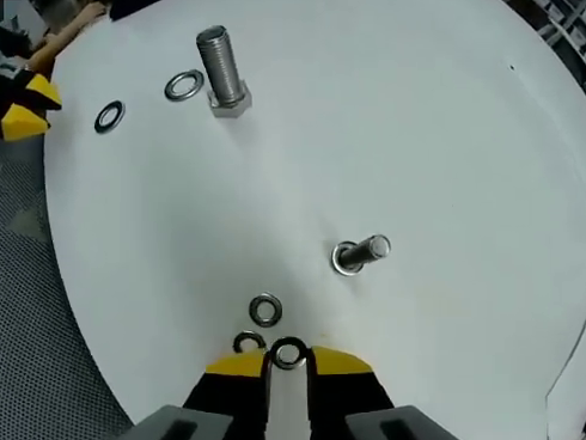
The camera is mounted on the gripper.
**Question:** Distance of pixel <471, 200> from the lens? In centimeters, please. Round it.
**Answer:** Pixel <471, 200> sits about 16 centimeters away.

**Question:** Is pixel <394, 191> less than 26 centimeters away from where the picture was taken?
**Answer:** yes

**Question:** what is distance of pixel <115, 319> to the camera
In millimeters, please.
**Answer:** It's about 135 millimeters away.

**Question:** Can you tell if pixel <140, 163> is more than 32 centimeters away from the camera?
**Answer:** no

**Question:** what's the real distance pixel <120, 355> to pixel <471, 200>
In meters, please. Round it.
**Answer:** They're about 0.29 meters apart.

